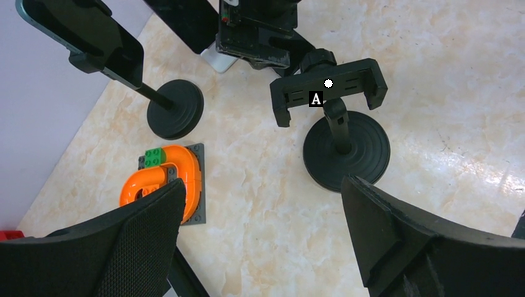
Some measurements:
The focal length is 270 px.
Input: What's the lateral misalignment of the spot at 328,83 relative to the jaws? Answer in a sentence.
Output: The left/right displacement of the spot at 328,83 relative to the tool tip is 4.0 centimetres right.
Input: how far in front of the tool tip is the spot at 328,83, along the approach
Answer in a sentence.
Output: Along where the gripper points, the separation between its tips and the spot at 328,83 is 6.5 centimetres.
